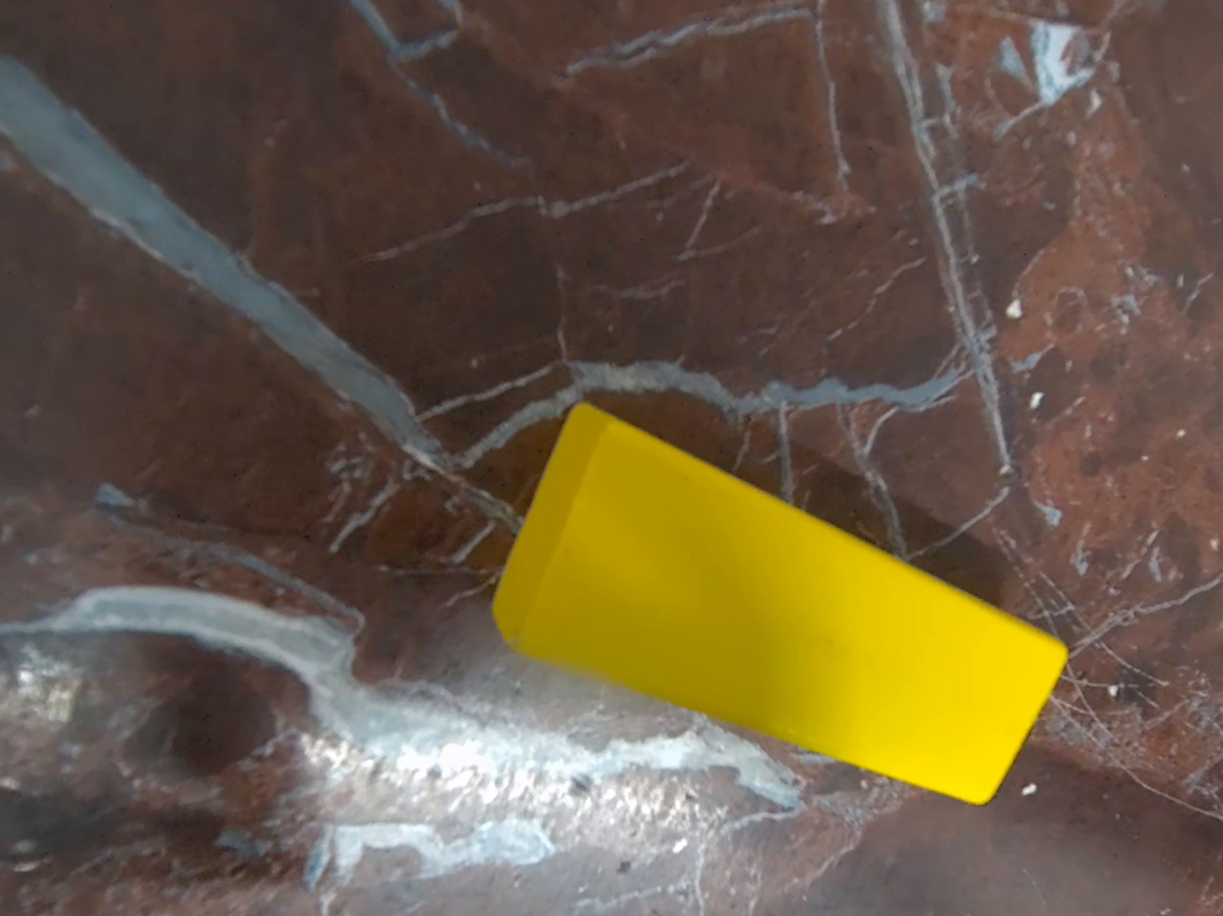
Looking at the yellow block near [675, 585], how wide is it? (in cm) 2.9 centimeters
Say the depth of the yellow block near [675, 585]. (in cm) 9.9 centimeters
